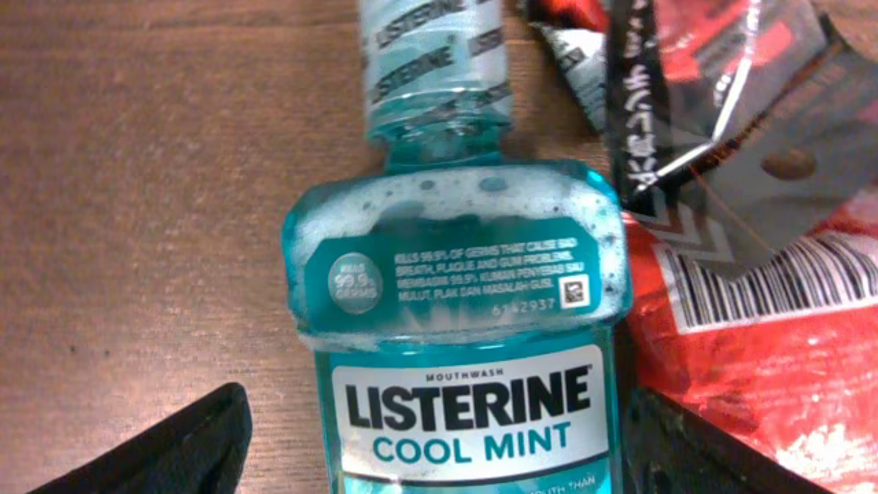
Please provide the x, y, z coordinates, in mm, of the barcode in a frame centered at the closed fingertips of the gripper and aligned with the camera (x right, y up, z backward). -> (79, 28, 4)
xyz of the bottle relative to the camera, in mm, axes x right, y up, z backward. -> (4, -2, -82)
